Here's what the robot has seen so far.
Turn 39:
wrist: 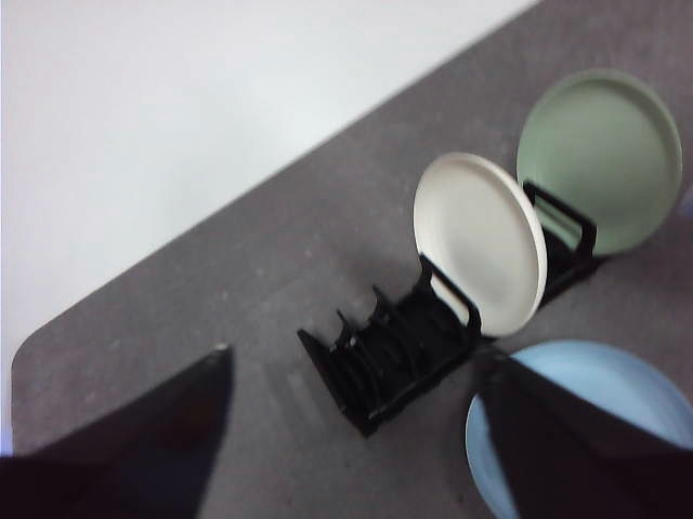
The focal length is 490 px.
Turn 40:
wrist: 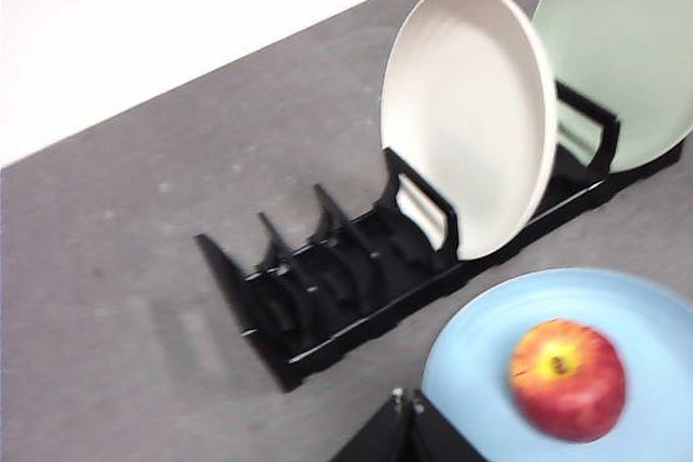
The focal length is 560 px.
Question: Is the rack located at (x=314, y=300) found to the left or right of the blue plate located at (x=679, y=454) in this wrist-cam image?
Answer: Left

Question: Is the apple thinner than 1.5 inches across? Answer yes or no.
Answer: No

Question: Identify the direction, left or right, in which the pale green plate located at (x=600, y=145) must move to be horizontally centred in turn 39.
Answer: Left

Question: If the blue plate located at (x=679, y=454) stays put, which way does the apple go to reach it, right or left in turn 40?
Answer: Right

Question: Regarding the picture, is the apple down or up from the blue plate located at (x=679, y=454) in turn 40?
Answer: Up

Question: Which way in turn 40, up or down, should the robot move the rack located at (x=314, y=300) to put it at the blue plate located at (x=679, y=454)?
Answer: Down

